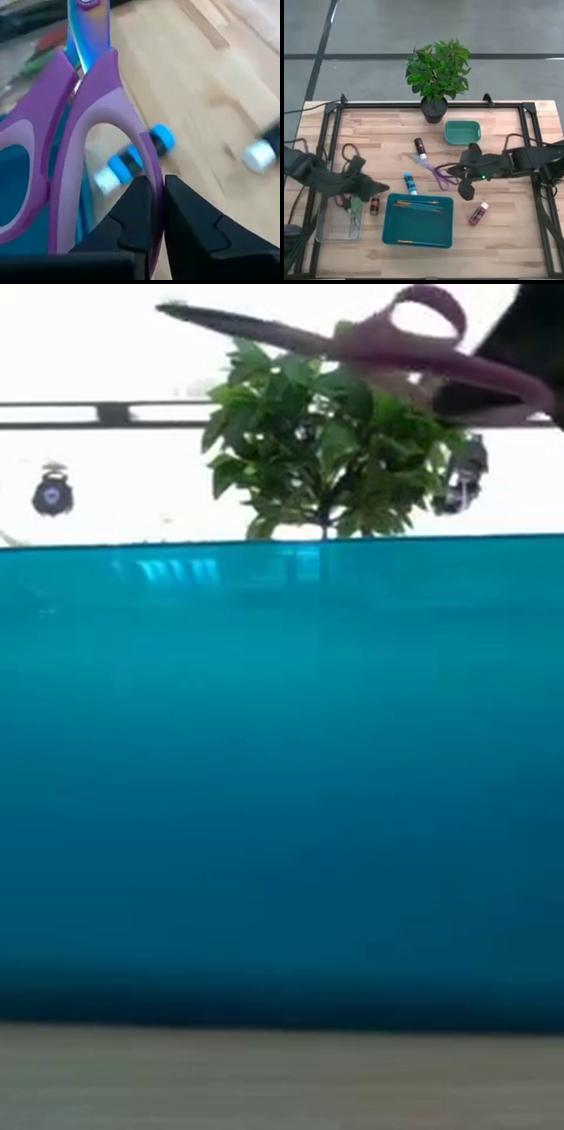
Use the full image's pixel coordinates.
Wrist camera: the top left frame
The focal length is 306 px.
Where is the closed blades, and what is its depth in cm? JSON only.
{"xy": [86, 17], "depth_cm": 11.6}
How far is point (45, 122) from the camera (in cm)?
11.0
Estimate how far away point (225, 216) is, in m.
0.074
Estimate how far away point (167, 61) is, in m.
0.457
